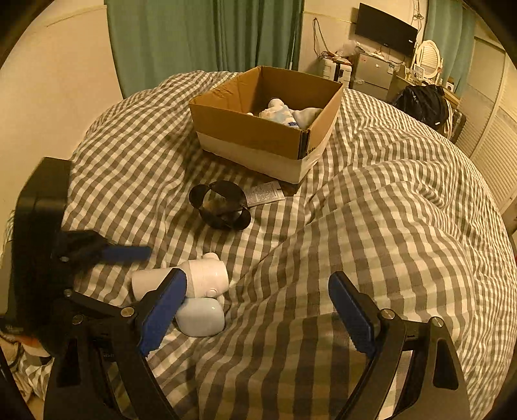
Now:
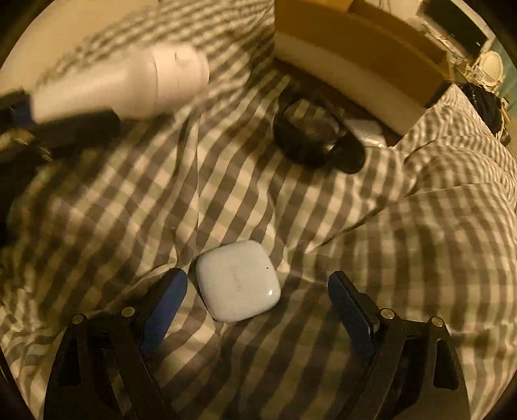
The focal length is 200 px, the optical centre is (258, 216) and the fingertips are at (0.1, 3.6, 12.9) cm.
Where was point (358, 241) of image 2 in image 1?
[257, 271]
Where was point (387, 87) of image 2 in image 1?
[270, 156]
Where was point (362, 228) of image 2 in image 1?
[262, 262]
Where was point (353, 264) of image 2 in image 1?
[254, 286]
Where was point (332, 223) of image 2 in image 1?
[242, 263]
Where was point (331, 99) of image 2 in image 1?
[243, 173]
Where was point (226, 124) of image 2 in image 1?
[172, 215]
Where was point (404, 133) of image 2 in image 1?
[296, 182]
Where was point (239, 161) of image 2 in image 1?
[184, 238]
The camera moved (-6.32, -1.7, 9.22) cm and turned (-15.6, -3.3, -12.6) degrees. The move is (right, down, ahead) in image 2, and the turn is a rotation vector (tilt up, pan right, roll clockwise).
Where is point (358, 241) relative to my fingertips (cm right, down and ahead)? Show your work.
Same point in image 1: (257, 271)
Lens distortion: too large to triangulate
Depth by eye ≈ 12.4 cm
Right of the camera ≈ 6.9 cm
Down from the camera ≈ 1.7 cm
From the fingertips = (right, down, depth) - fingertips = (6.9, 1.7, 12.4) - (0.1, 3.6, 12.9) = (6.8, -1.9, -0.5) cm
Would the fingertips close on that exact spot? no
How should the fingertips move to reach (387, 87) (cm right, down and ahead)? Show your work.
Same point in image 1: (270, 156)
Lens distortion: too large to triangulate
Depth by eye ≈ 12.1 cm
Right of the camera ≈ 11.4 cm
Down from the camera ≈ -11.5 cm
From the fingertips = (right, down, depth) - fingertips = (11.4, -11.5, 12.1) - (0.1, 3.6, 12.9) = (11.3, -15.1, -0.8) cm
Would the fingertips close on that exact spot? no
